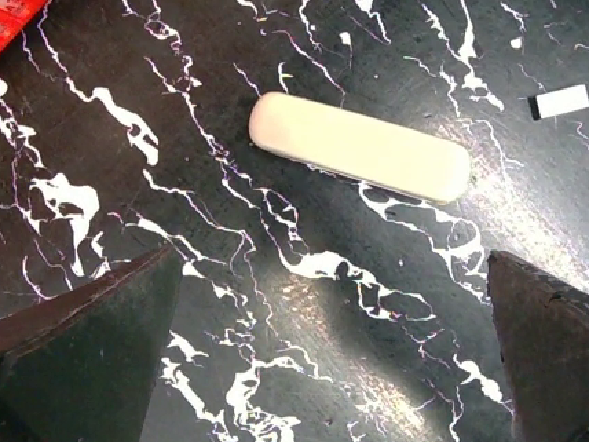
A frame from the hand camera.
Operator: Please report the distance between the lens and the surface at column 226, row 81. Report lengths in metres. No need to be exact. Reply in plain English.
Robot: From the viewpoint of this photo, the surface at column 226, row 81 is 0.29 m away.
Operator: Please report the distance between the lens and the surface at column 234, row 165. Report lengths in metres. No need to be exact. Reply in plain English.
Robot: From the viewpoint of this photo, the surface at column 234, row 165 is 0.29 m away.
Operator: Please report the distance between the lens and the surface at column 552, row 409. Report lengths in metres. No need to be exact. Reply in plain English.
Robot: From the viewpoint of this photo, the surface at column 552, row 409 is 0.10 m away.
Operator: Please report the distance between the lens and the surface at column 79, row 204. Report lengths in metres. No need to be exact. Reply in plain English.
Robot: From the viewpoint of this photo, the surface at column 79, row 204 is 0.30 m away.
